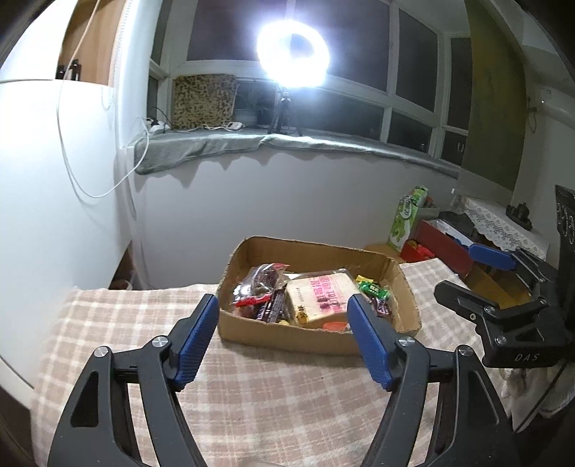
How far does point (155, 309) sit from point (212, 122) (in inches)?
45.52

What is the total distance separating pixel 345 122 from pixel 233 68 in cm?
87.2

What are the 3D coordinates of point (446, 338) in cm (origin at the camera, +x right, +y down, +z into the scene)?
(27.2, 16.5, 26.6)

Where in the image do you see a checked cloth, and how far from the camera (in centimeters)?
[259, 395], 20.1 centimeters

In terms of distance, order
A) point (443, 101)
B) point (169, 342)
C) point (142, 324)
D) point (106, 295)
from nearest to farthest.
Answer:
point (169, 342) < point (142, 324) < point (106, 295) < point (443, 101)

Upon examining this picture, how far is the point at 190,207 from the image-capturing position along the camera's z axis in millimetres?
669

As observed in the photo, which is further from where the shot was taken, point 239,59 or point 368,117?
point 368,117

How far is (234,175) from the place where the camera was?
2.176ft

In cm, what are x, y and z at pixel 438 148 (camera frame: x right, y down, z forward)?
(152.8, -89.0, 165.5)

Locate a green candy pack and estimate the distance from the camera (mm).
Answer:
(374,289), 320 mm

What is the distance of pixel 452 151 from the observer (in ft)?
5.34

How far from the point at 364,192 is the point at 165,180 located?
72.4cm

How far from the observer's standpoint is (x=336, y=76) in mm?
1199

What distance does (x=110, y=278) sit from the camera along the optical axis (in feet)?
1.53

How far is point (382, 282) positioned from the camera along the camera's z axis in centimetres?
36.9

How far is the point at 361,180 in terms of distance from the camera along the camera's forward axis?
31.49 inches

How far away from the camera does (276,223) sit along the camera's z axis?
2.584ft

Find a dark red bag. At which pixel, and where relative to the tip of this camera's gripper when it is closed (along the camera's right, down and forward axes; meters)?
(261, 282), offset (-0.027, 0.018, 0.133)

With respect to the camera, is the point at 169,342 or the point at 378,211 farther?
the point at 378,211

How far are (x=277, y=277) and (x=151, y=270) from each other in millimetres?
672
